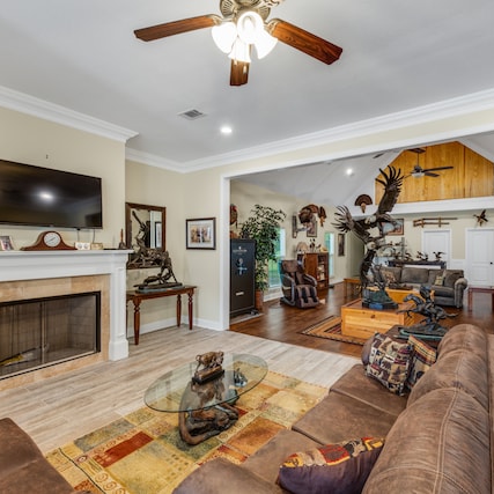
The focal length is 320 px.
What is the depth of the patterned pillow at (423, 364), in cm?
201.8
